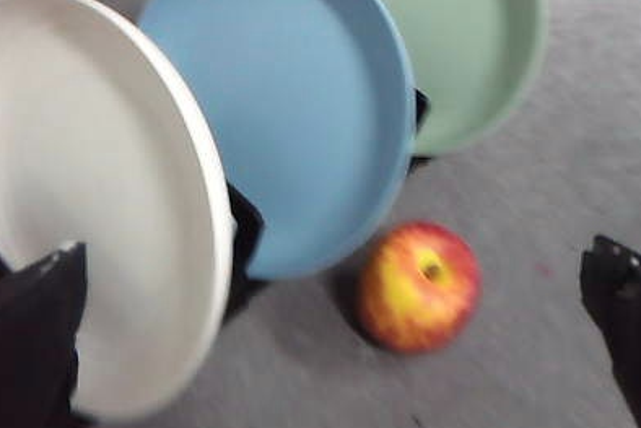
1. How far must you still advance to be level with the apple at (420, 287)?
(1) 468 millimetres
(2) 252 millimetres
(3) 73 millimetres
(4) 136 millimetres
2
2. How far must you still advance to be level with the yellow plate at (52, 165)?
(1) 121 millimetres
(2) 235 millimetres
2
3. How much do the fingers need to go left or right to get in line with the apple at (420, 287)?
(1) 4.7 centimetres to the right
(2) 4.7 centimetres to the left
1
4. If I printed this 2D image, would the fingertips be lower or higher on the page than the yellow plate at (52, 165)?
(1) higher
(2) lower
2
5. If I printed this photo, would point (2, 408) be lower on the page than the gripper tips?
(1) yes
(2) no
1
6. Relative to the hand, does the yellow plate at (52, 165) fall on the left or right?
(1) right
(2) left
2
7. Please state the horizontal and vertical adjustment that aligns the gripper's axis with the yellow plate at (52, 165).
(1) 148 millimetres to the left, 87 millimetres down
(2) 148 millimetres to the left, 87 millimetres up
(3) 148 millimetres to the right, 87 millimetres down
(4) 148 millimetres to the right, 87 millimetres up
1
